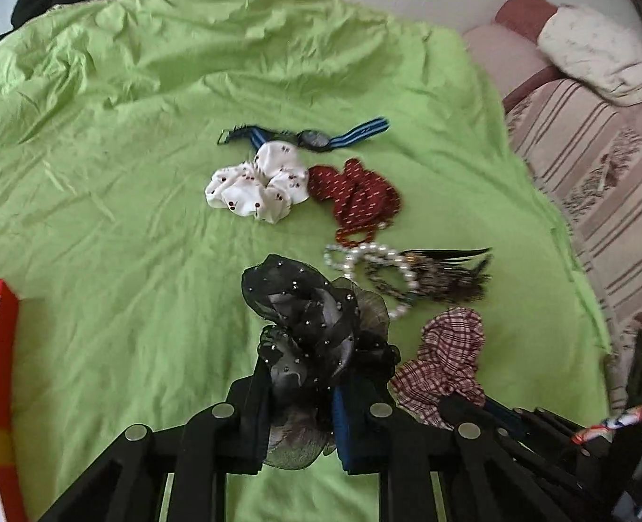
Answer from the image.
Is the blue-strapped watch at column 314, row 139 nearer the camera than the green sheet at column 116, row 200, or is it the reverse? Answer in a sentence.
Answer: Pretty sure it's the green sheet.
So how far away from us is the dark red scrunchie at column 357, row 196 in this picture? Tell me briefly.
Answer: Roughly 10.7 inches from the viewpoint.
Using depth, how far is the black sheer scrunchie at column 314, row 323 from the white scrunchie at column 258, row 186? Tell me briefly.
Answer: About 5.8 inches, straight-line.
